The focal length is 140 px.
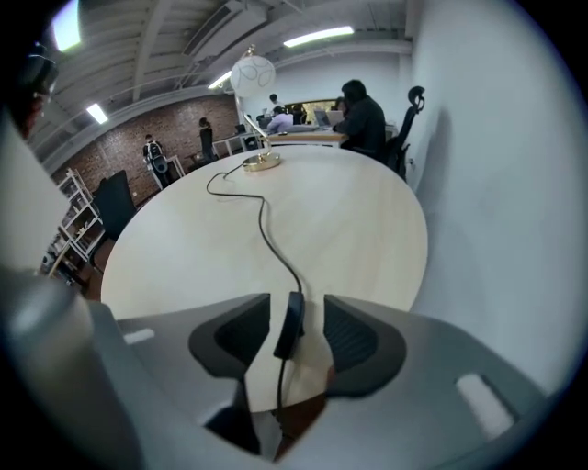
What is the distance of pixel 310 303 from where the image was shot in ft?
0.44

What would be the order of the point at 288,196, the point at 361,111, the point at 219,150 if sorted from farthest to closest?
1. the point at 219,150
2. the point at 361,111
3. the point at 288,196

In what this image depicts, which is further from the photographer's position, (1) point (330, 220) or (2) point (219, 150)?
(2) point (219, 150)

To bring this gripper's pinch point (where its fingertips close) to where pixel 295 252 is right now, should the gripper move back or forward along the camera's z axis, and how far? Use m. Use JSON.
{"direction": "forward", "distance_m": 0.080}

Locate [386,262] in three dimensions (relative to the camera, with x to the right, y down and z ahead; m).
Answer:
(0.117, 0.042, 0.158)

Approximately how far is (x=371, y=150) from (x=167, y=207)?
133.4 cm

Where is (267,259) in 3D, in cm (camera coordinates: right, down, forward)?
(-3.8, 4.1, 18.4)

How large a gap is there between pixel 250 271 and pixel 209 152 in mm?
2780

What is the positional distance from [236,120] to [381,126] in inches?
215.23

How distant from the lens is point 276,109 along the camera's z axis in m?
2.16

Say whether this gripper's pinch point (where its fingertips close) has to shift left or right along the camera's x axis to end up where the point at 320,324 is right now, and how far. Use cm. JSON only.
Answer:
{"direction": "right", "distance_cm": 3.1}

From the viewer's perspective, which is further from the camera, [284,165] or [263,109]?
[263,109]

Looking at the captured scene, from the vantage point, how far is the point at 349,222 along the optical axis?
21.8 centimetres

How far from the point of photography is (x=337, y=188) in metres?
0.30

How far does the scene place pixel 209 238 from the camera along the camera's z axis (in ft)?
0.75

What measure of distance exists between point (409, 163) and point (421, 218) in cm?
206.2

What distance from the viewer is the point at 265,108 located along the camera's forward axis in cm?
352.9

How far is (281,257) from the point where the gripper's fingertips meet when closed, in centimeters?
8.0

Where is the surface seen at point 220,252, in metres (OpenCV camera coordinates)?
(-0.117, 0.037, 0.200)

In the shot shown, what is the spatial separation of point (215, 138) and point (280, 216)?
18.351 feet

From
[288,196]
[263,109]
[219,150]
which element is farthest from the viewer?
[219,150]

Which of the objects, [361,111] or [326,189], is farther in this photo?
[361,111]

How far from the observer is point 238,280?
0.536 feet

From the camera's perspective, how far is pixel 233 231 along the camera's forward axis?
0.765 feet

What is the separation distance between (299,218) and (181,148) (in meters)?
5.35

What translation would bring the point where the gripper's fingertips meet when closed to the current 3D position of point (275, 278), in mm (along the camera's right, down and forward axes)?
(-18, 7, 55)

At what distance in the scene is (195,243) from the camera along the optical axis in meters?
0.22
